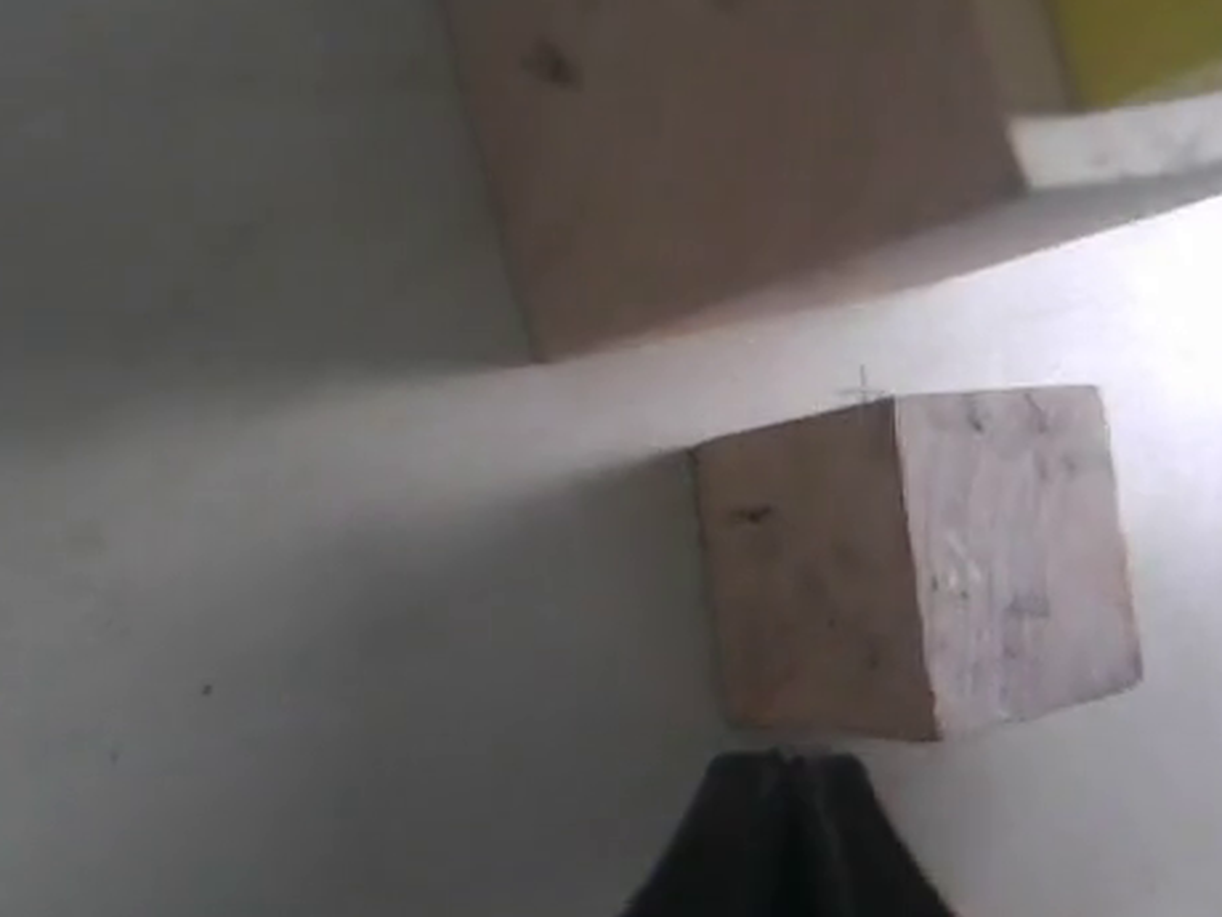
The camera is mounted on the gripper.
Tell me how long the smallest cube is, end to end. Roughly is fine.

about 5 cm

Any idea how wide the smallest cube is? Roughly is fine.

about 4 cm

